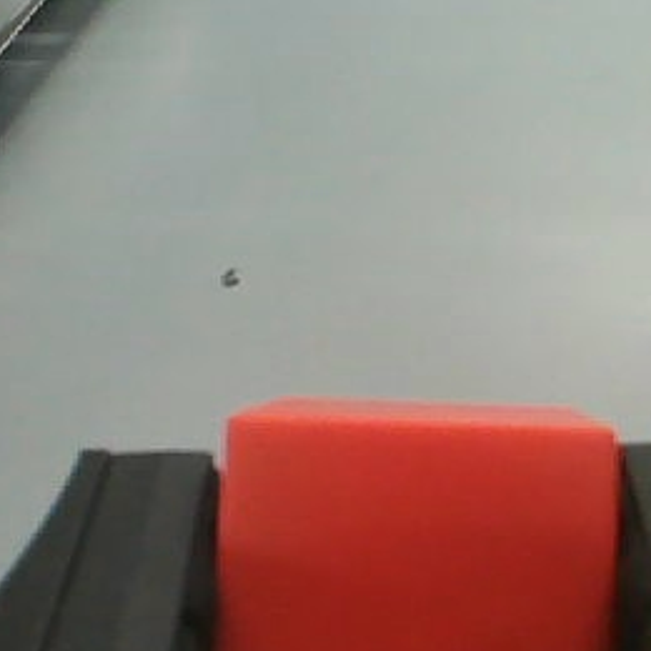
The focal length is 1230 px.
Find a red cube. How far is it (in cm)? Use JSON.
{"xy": [416, 612], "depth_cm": 10.8}
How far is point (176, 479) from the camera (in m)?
0.114
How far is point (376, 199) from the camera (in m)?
1.715
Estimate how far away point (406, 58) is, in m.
1.950
